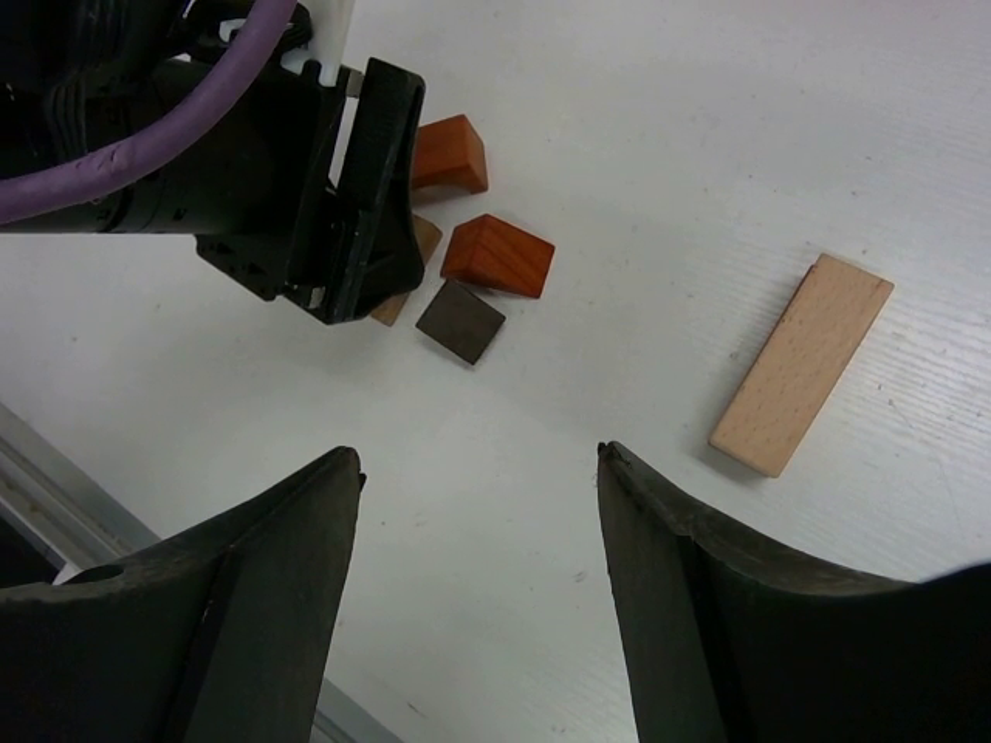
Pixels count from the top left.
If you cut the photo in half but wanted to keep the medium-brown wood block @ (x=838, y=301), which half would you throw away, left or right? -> left
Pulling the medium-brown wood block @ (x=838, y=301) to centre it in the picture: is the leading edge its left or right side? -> left
